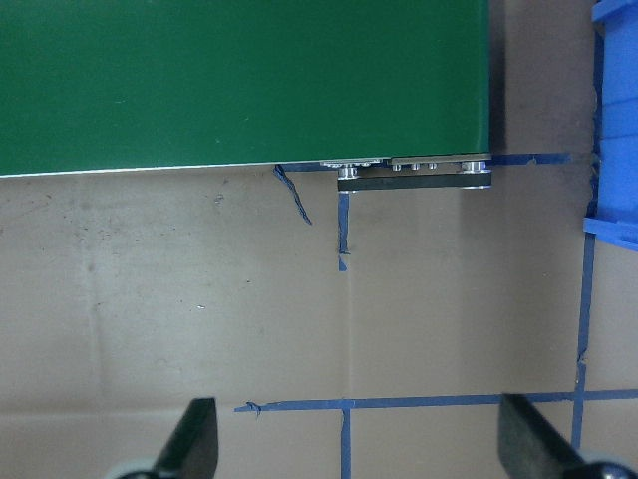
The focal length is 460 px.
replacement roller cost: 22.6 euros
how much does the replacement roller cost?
22.6 euros
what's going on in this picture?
it's a downward view of a plain surface marked with strips of tape, with a big flat panel across the top, part of a container on the right and blurry gripper fingers at the bottom.
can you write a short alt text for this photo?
a robot gripper's view looking down at a taped surface with a flat panel and a plastic container at the edges.
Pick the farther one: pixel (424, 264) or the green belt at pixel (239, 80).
Comparing how far pixel (424, 264) and the green belt at pixel (239, 80) are from the camera, the farther is pixel (424, 264).
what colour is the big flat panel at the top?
dark green
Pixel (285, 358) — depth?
The scene depth at pixel (285, 358) is 45.7 centimetres.
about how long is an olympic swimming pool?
50 metres
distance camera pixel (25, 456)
The image puts pixel (25, 456) at a depth of 47.2 centimetres.
